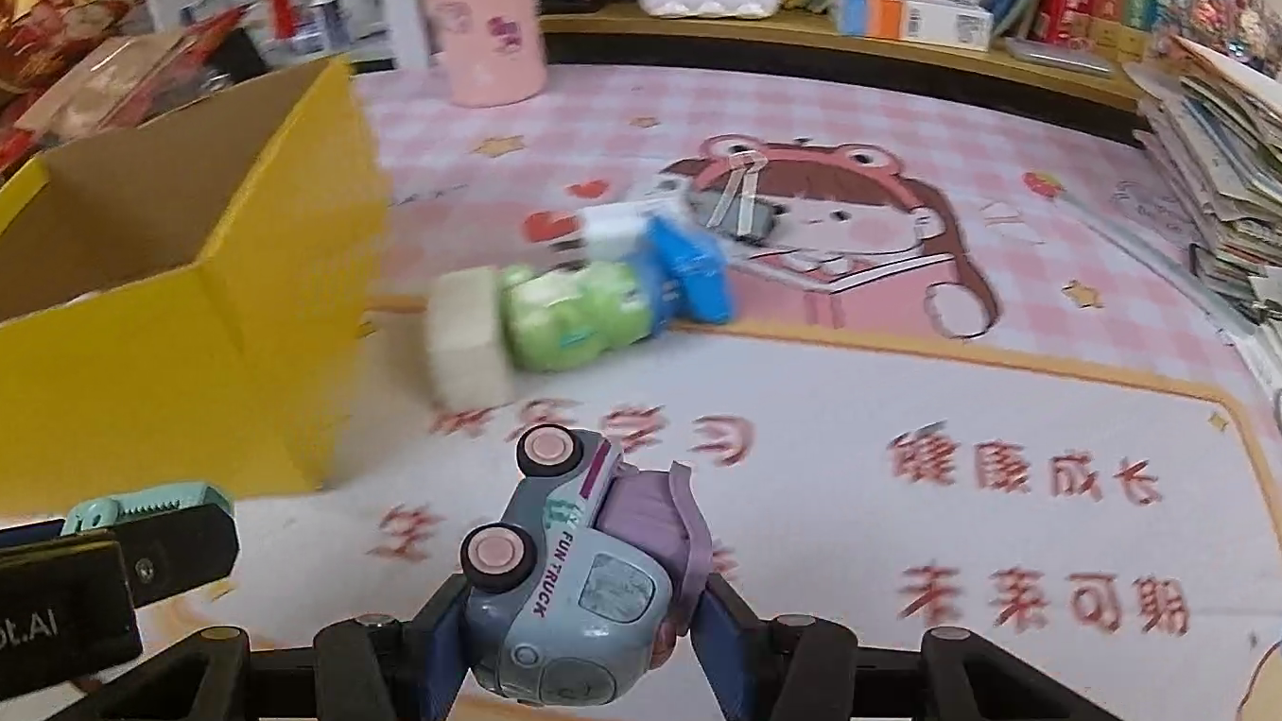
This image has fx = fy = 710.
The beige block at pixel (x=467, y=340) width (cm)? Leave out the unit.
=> 3.2
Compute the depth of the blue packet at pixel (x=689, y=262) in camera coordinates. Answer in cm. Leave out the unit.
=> 30.7
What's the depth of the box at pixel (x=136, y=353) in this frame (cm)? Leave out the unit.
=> 22.4
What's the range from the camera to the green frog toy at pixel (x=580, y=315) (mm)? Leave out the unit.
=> 299
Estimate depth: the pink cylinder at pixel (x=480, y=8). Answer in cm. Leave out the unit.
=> 48.3
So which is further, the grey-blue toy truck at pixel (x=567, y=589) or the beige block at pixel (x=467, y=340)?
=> beige block
